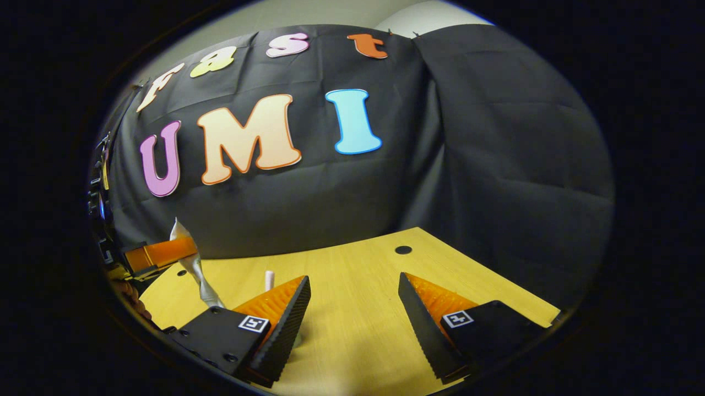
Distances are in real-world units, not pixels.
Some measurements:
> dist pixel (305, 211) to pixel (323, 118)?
38.2cm.
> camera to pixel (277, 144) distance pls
53.4cm.
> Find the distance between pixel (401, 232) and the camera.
61.9cm.
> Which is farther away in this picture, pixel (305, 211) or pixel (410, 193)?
Pixel (410, 193).
